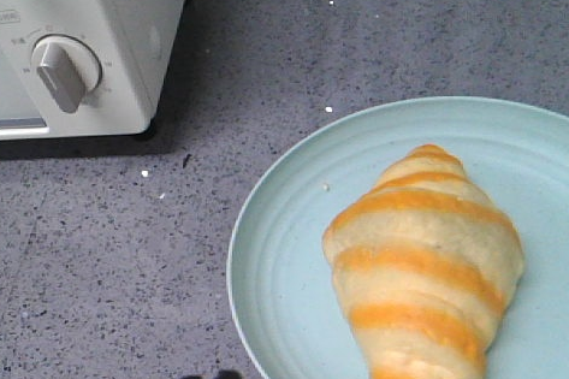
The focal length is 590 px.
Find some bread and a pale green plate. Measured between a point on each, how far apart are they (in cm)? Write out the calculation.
Bread: pixel (426, 289), depth ≈ 23.6 cm
Pale green plate: pixel (285, 272), depth ≈ 30.1 cm
Gap across the image ≈ 4.9 cm
Depth gap = 30.1 − 23.6 = 6.5 cm
Total distance = √(gap across the image² + depth gap²) = √(4.9² + 6.5²) = 8.1 cm
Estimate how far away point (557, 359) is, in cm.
25.0
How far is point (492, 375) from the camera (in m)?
0.25
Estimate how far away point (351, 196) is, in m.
0.32
